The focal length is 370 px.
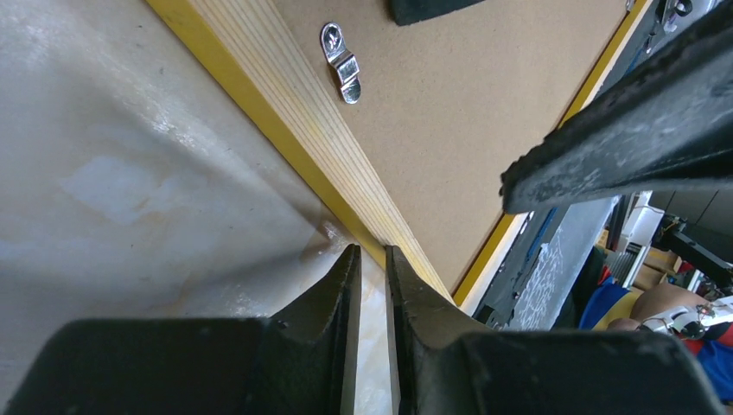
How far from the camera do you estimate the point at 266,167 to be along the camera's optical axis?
0.114m

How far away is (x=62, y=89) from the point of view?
72 millimetres

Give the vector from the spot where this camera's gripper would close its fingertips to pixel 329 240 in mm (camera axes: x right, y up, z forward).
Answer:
(-17, 6, 1)

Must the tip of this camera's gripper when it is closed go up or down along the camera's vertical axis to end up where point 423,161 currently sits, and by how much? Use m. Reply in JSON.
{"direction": "up", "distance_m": 0.040}

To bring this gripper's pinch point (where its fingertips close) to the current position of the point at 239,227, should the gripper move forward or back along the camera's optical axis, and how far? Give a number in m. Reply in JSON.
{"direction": "back", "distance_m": 0.035}

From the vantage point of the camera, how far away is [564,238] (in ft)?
1.698

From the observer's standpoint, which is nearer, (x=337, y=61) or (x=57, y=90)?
(x=57, y=90)

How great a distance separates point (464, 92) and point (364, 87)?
2.53 inches

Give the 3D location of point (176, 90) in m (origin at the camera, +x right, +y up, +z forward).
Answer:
(-0.046, 0.027, 0.087)

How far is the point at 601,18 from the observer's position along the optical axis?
26.6 centimetres

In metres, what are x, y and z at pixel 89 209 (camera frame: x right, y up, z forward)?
(-0.063, 0.000, 0.082)

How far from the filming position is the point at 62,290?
0.277 ft

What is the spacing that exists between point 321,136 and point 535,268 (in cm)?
40.8

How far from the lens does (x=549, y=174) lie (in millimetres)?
64

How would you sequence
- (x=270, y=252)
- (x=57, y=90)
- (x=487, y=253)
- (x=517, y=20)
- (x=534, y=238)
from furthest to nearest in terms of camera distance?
(x=534, y=238) > (x=487, y=253) > (x=517, y=20) > (x=270, y=252) > (x=57, y=90)

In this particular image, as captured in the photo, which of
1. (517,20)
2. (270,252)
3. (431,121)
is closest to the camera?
(270,252)

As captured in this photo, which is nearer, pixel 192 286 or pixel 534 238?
pixel 192 286

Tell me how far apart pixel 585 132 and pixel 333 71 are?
7.6cm

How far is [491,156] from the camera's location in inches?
8.40

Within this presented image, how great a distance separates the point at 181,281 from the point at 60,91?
5.6 cm

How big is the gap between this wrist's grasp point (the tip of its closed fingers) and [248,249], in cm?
5.0

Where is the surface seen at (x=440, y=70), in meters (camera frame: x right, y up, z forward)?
(0.027, 0.055, 0.151)

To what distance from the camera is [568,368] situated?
0.102 ft

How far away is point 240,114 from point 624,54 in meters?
0.429

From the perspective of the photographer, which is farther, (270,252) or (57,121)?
(270,252)

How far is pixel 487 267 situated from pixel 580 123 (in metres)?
0.218

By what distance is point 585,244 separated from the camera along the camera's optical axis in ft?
2.339
